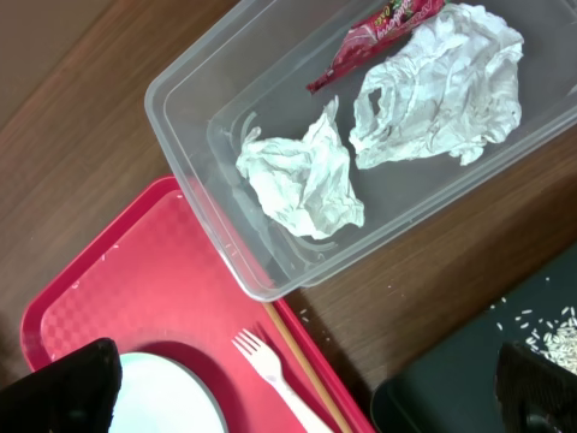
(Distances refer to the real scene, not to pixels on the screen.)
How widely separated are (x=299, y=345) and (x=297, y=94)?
22.8 cm

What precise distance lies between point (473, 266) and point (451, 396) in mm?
106

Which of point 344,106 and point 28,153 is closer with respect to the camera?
point 344,106

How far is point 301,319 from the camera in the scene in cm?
35.4

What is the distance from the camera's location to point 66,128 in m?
0.46

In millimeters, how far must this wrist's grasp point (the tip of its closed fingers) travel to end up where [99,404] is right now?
47

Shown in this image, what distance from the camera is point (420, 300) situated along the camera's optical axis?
319mm

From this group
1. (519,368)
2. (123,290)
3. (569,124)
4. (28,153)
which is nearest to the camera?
(519,368)

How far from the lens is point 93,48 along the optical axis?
44.6 centimetres

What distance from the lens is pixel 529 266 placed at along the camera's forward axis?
11.49 inches

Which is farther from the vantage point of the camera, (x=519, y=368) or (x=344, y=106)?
(x=344, y=106)

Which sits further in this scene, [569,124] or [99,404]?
[569,124]

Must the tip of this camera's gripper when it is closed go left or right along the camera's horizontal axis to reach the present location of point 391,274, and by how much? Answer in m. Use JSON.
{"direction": "right", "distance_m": 0.083}

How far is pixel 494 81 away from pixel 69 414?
316 millimetres

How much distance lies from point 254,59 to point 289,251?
0.17 metres

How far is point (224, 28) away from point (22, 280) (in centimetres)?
40.0

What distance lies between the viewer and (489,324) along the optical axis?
0.978 ft

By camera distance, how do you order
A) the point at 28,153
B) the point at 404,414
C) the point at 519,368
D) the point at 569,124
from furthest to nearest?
the point at 28,153, the point at 404,414, the point at 569,124, the point at 519,368

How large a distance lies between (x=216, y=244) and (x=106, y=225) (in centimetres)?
22.5

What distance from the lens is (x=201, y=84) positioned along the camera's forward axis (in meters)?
0.31

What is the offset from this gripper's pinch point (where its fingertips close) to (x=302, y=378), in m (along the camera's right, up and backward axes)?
(0.009, -0.111, -0.256)

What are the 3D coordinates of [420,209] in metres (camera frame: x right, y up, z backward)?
(0.107, 0.005, -0.313)

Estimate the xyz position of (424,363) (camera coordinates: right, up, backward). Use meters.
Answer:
(0.112, -0.120, -0.313)

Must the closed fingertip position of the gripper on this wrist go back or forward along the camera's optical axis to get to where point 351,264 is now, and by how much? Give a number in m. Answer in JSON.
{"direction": "forward", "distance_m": 0.243}

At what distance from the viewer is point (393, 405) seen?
1.038 feet

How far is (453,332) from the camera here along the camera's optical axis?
306mm

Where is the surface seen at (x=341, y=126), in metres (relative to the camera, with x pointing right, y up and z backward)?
(0.047, 0.078, -0.336)
